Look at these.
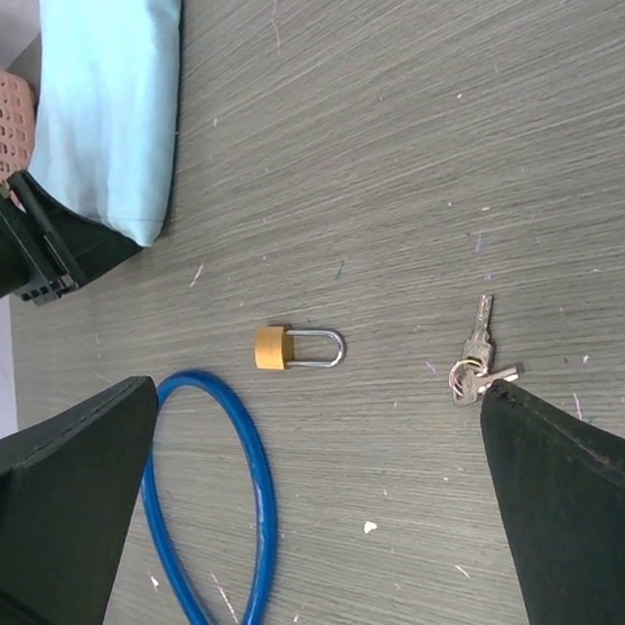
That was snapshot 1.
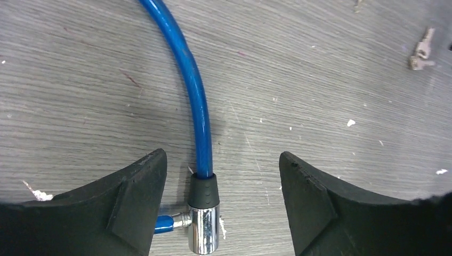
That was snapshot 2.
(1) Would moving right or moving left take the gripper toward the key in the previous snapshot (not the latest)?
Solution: Right
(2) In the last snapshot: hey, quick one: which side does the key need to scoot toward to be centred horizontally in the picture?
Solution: Left
